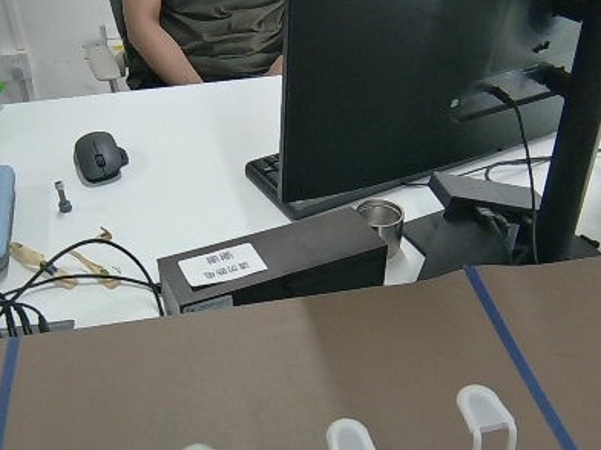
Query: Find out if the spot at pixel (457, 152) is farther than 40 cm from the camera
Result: Yes.
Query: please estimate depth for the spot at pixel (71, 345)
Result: 57 cm.
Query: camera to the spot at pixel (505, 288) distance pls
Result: 62 cm.
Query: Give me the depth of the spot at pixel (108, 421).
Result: 50 cm.
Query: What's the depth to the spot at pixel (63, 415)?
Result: 51 cm.
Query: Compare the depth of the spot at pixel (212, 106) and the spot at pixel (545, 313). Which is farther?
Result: The spot at pixel (212, 106).
